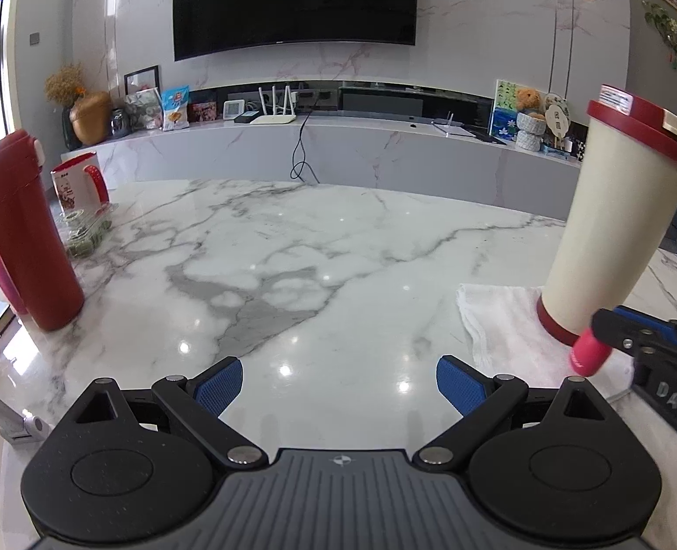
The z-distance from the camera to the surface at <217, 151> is 132.4 cm.
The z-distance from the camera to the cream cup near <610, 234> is 13.9 cm.
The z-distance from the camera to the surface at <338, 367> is 19.0 cm.
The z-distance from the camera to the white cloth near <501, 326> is 20.6 cm.
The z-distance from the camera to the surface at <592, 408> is 6.7 cm.
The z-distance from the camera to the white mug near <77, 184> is 31.7 cm.
